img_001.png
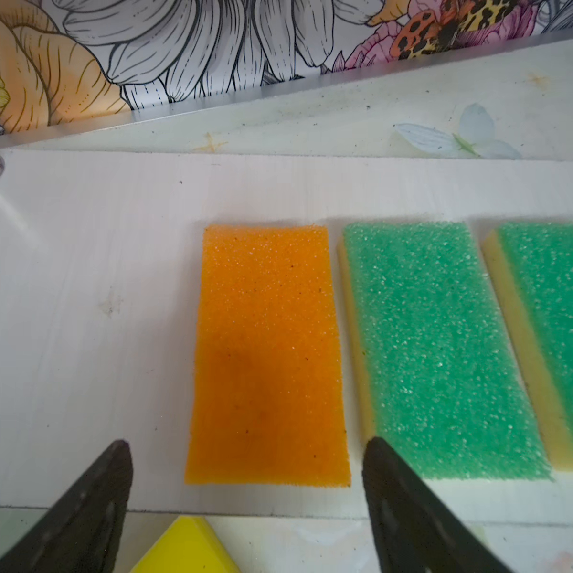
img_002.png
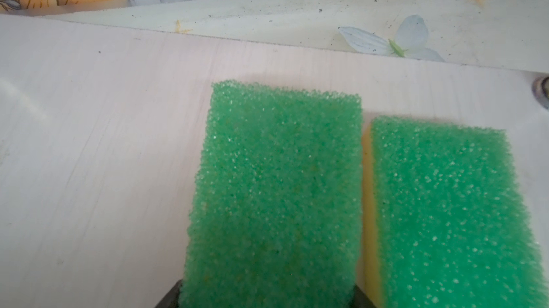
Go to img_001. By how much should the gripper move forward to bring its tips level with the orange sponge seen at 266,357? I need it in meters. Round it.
Depth-wise, along the approach, the orange sponge seen at 266,357 lies in front of the fingers by 0.06 metres.

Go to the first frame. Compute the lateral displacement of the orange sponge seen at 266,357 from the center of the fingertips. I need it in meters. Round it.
The arm's lateral step to align the jaws with the orange sponge seen at 266,357 is 0.01 metres to the right.

